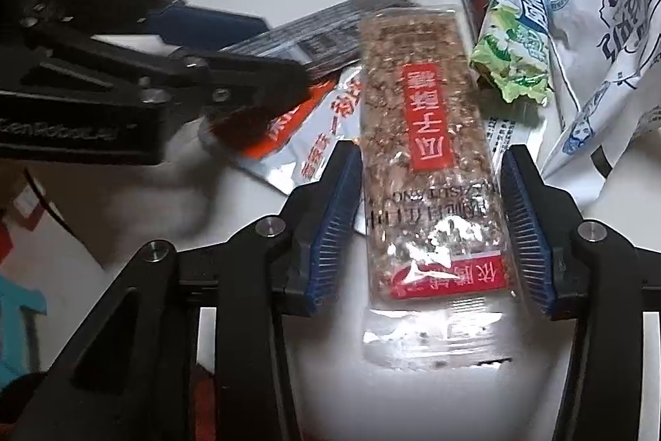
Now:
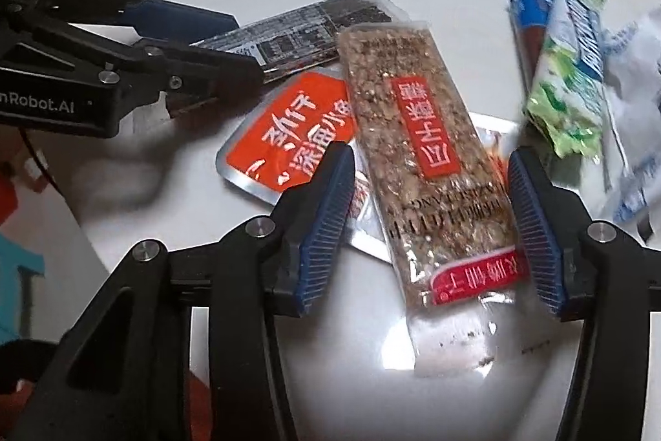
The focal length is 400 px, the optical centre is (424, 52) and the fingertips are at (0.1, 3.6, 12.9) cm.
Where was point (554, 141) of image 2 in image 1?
[501, 89]
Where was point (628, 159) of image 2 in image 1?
[579, 102]
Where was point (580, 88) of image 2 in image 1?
[524, 39]
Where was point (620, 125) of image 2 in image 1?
[570, 74]
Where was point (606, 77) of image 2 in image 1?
[552, 30]
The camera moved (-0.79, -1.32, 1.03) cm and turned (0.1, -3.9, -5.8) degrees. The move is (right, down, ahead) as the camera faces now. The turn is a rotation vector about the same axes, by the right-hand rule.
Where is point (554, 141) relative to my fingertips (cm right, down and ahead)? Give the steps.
Match in image 1: (501, 89)
Lens distortion: too large to triangulate
Depth: about 12.1 cm
Right of the camera: about 4.2 cm
Down from the camera: about 2.8 cm
From the fingertips = (right, down, depth) - fingertips = (4.2, 2.8, 12.1) - (0.1, 3.6, 12.9) = (4.1, -0.8, -0.8) cm
Would the fingertips close on that exact spot? maybe
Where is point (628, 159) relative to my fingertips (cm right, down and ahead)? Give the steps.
Match in image 1: (579, 102)
Lens distortion: too large to triangulate
Depth: about 12.8 cm
Right of the camera: about 7.4 cm
Down from the camera: about 3.9 cm
From the fingertips = (right, down, depth) - fingertips = (7.4, 3.9, 12.8) - (0.1, 3.6, 12.9) = (7.3, 0.3, -0.1) cm
Would the fingertips close on that exact spot? no
